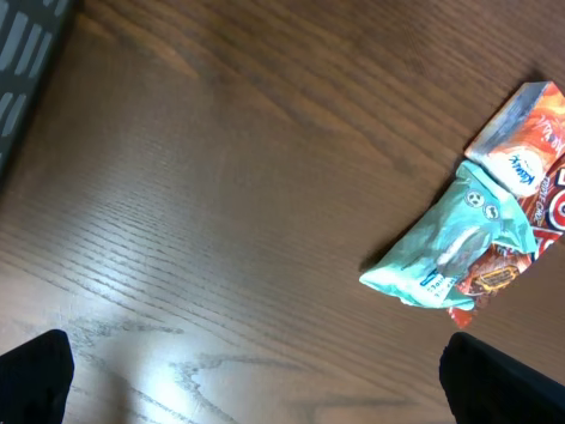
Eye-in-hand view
left or right of the gripper, the orange wrapper located at [527, 137]? Right.
Quick one: lateral offset from the jaws to the green packet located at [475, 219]? Give it in metres. Roughly is fine. Right: 0.16 metres.
Forward gap along the tool axis between gripper tips and the orange wrapper located at [527, 137]? Give it in metres. Roughly is fine. ~0.21 metres.
